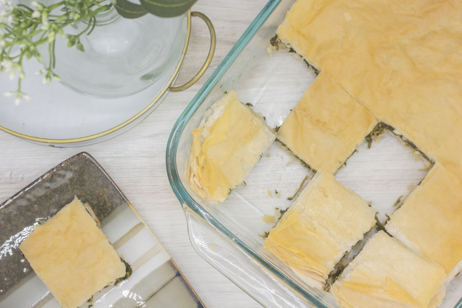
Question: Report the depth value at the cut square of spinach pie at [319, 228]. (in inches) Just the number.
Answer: 16

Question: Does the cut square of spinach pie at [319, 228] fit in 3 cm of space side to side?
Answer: nope

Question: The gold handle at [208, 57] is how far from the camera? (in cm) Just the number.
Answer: 36

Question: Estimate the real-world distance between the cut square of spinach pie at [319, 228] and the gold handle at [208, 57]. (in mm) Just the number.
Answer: 174

